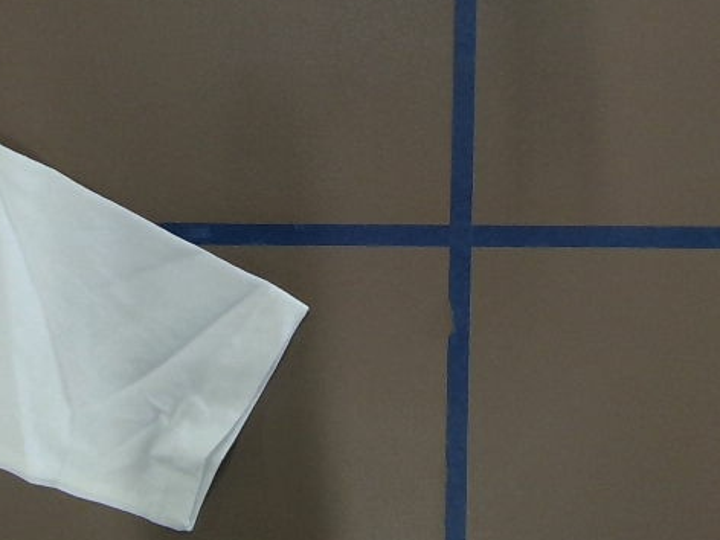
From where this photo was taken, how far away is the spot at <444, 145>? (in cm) 32.2
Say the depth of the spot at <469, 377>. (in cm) 32.5
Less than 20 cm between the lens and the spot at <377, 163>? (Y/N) N
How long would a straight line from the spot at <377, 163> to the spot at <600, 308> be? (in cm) 12.2
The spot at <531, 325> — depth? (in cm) 32.3
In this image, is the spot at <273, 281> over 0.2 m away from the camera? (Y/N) Y
